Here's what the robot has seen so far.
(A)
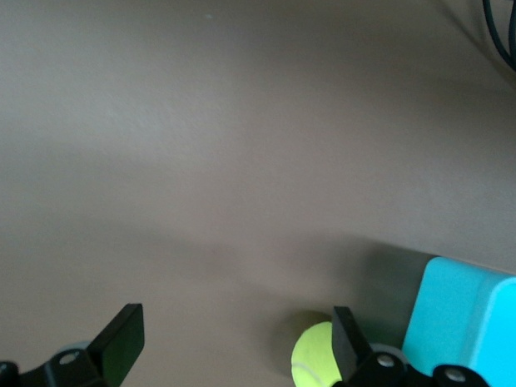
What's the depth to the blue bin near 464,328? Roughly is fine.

209 millimetres

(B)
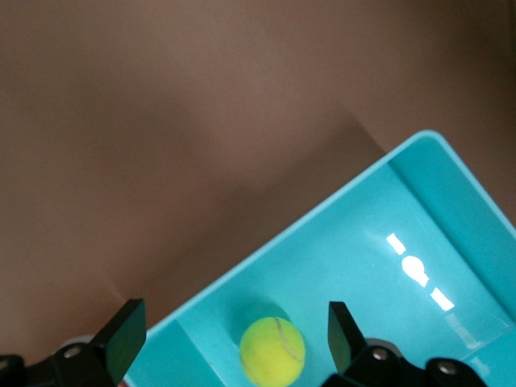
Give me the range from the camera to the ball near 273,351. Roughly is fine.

276 millimetres

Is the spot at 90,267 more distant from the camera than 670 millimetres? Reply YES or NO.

NO

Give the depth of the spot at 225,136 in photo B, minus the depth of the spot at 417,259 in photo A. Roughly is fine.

49 millimetres

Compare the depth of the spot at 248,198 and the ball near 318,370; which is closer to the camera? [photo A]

the ball near 318,370

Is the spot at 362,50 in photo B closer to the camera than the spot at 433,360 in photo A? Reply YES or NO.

NO

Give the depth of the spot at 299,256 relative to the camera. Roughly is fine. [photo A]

290 millimetres

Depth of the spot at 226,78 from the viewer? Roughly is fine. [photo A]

289 millimetres

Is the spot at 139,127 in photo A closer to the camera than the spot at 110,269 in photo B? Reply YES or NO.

YES

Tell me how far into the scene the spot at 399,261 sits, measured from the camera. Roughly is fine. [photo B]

320 millimetres

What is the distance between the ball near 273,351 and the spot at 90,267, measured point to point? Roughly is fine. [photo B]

229 millimetres

